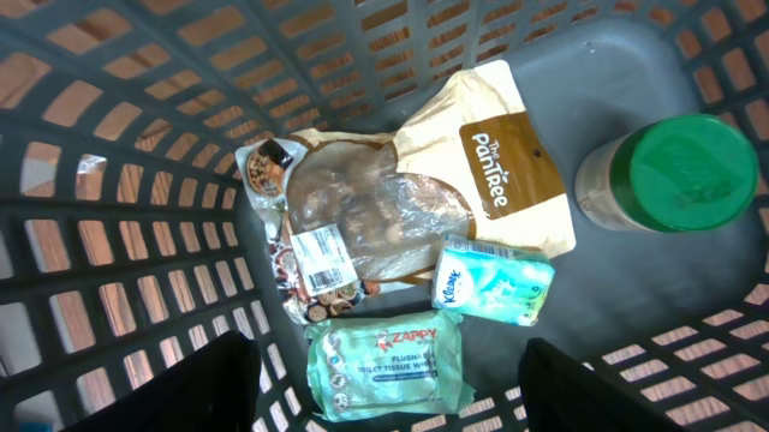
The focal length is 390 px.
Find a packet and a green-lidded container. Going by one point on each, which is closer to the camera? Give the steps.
Packet: at (382, 361), depth ≈ 28.4 cm
Green-lidded container: at (668, 180), depth ≈ 21.2 cm
Comparison: 21.2 < 28.4
Answer: green-lidded container
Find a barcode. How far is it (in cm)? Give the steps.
Location: (325, 280)
Edges: (311, 282), (342, 275)
Size in the image = √((342 - 311)² + (282 - 275)²) = 32 px
Real size ≈ 2.4 cm
Distance from the camera = focal length · real size / size in the image = 390 · 2.4 / 32 = 29.2 cm
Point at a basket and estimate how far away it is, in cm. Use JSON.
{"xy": [150, 83], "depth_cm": 18.2}
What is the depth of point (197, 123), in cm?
22.7
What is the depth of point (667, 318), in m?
0.283
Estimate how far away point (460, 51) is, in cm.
26.3
